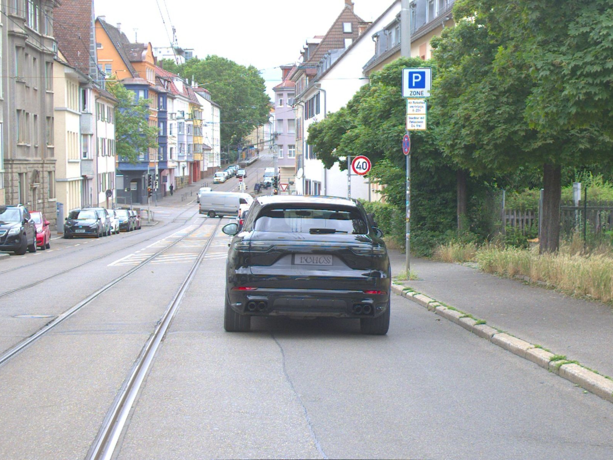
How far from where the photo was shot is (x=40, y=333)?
16054mm

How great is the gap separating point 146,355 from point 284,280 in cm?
190

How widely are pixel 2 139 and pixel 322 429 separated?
5168cm

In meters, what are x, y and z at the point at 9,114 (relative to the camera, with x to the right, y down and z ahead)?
(-13.22, -5.10, 58.39)

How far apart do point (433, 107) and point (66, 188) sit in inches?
2219

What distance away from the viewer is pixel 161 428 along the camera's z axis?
898 cm

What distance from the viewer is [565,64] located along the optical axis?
15.6 metres

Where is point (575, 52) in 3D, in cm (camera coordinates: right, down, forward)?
(324, -213, 1580)

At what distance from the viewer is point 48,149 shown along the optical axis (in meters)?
75.5

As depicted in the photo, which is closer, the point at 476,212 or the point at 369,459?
the point at 369,459

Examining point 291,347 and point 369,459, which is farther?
point 291,347

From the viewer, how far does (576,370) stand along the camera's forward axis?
12187 millimetres

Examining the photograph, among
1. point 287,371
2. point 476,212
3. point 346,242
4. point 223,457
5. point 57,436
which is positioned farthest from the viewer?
point 476,212

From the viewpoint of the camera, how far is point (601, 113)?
1562 centimetres

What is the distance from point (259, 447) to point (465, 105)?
15.8 m

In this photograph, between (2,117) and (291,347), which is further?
(2,117)

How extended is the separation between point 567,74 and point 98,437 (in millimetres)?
8975

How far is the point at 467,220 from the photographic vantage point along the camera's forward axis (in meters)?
34.4

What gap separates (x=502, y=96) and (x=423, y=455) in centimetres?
1443

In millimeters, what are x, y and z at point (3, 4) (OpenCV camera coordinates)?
(-13345, -9876, 57827)

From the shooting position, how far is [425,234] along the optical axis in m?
36.3

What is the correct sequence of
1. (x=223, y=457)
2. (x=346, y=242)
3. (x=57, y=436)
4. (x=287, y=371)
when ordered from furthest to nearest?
1. (x=346, y=242)
2. (x=287, y=371)
3. (x=57, y=436)
4. (x=223, y=457)

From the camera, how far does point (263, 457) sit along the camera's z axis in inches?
314
